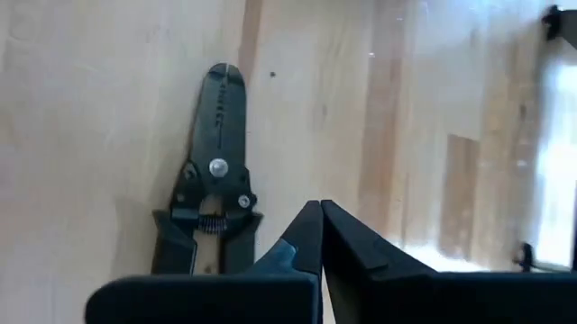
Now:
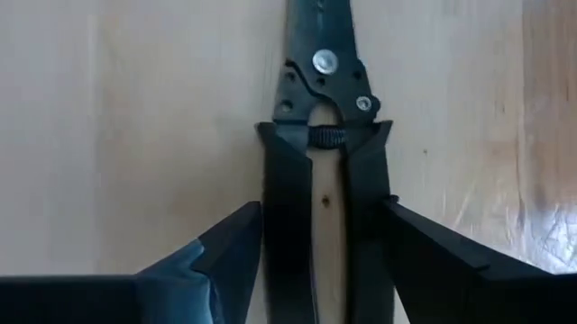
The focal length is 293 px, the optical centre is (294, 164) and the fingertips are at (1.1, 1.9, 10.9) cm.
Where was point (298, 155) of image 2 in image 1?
[188, 238]
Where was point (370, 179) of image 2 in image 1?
[244, 258]
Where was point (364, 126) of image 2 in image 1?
[242, 217]
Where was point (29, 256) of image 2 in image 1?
out of view
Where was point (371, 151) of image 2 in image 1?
[244, 238]
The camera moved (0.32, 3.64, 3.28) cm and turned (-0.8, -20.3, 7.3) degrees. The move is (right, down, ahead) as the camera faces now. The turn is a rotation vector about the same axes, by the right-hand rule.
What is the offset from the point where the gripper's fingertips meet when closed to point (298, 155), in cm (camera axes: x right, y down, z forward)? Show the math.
In image 1: (188, 238)
Lens distortion: small
Without the rotation = (188, 238) rotated by (0.8, 20.3, -7.3) degrees = (305, 235)
Parallax in y = 235 - 155 = 80 px
Pixels from centre = 235 - 164 = 71 px
Depth = (focal length · move down - pixels from centre · move ahead) / parallax = (293 · 3.64 - 71 · 3.28) / 80 = (1066.52 - 232.88) / 80 = 833.64 / 80 = 10.4 cm
Right of the camera = (x - centre x) · depth / focal length = (298 - 294) · 10.4 / 293 = 0.1 cm
Down from the camera = (y - centre y) · depth / focal length = (155 - 164) · 10.4 / 293 = -0.3 cm
Offset = (right, down, depth) - fingertips = (0.1, -0.3, 10.4) - (1.1, 1.9, 10.9) = (-1.0, -2.2, -0.5) cm
Would the fingertips close on that exact spot? no
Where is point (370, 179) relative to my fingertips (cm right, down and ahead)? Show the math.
In image 1: (244, 258)
Lens distortion: small
Without the rotation = (244, 258) rotated by (0.8, 20.3, -7.3) degrees = (361, 253)
Parallax in y = 253 - 179 = 74 px
Pixels from centre = 253 - 164 = 89 px
Depth = (focal length · move down - pixels from centre · move ahead) / parallax = (293 · 3.64 - 89 · 3.28) / 74 = (1066.52 - 291.92) / 74 = 774.6 / 74 = 10.5 cm
Right of the camera = (x - centre x) · depth / focal length = (370 - 294) · 10.5 / 293 = 2.7 cm
Down from the camera = (y - centre y) · depth / focal length = (179 - 164) · 10.5 / 293 = 0.5 cm
Offset = (right, down, depth) - fingertips = (2.7, 0.5, 10.5) - (1.1, 1.9, 10.9) = (1.6, -1.4, -0.4) cm
Would the fingertips close on that exact spot? maybe
